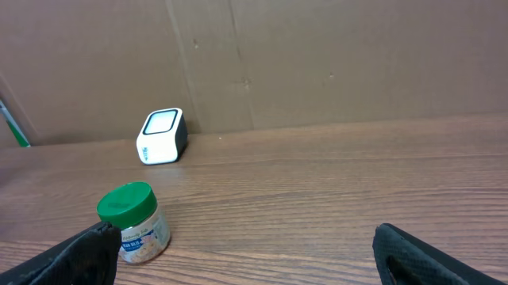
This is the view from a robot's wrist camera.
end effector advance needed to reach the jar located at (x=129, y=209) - 162mm.
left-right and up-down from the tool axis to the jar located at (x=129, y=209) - Left 141mm and down 122mm.
